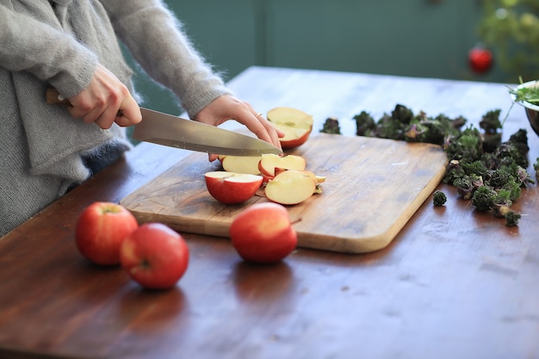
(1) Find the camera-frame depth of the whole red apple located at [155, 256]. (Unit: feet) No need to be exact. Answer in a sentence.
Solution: I'd say 4 ft.
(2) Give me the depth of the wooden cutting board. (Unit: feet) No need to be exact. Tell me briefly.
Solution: Roughly 5 ft from the viewpoint.
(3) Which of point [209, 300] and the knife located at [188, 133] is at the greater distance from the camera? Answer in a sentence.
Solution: That's the knife located at [188, 133].
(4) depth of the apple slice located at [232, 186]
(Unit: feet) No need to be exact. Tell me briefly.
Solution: 5 ft from the camera.
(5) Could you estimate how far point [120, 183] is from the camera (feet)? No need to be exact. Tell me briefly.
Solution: Roughly 5 ft.
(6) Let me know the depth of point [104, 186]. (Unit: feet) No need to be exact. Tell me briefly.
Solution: 5 ft.
